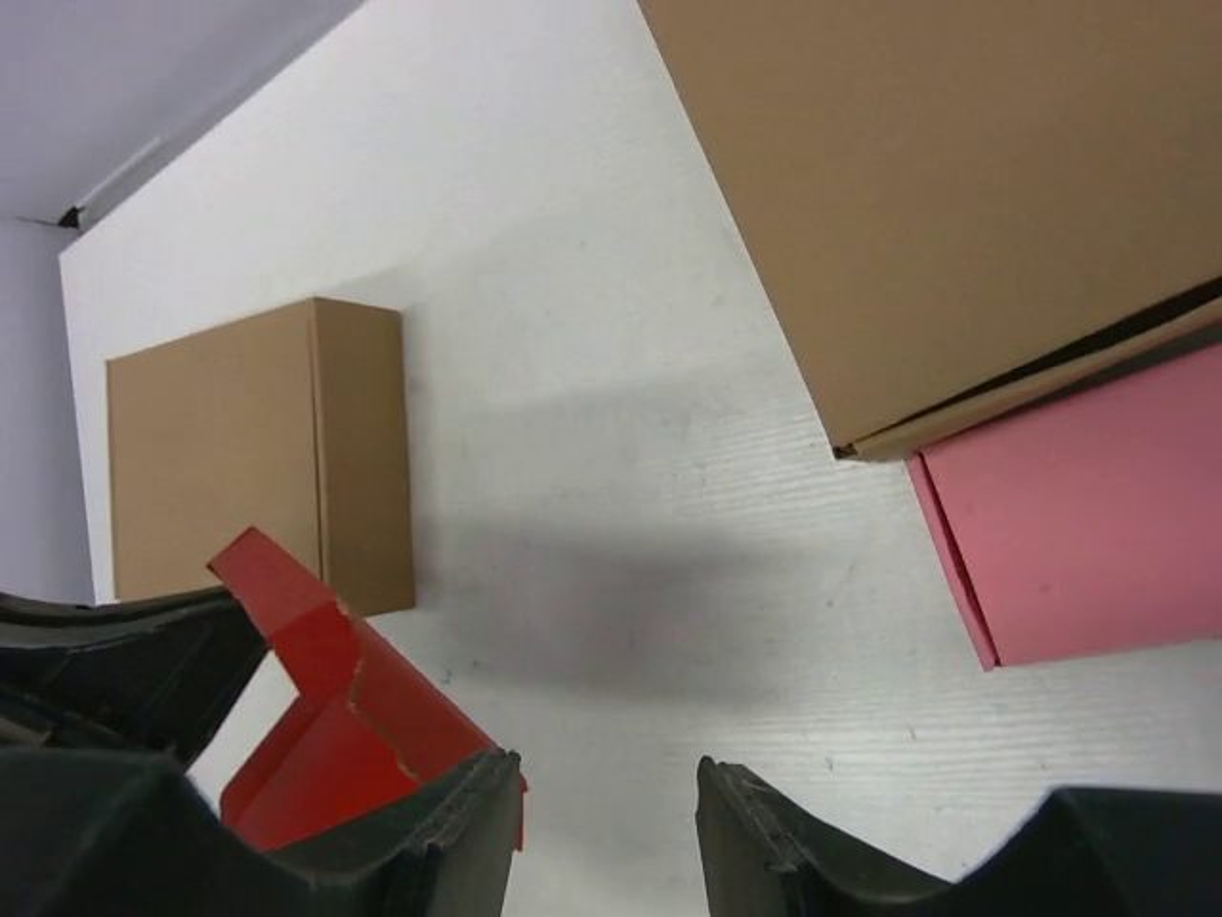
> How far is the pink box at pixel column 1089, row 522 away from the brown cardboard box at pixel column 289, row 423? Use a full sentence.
The actual distance between the pink box at pixel column 1089, row 522 and the brown cardboard box at pixel column 289, row 423 is close to 14.9 in.
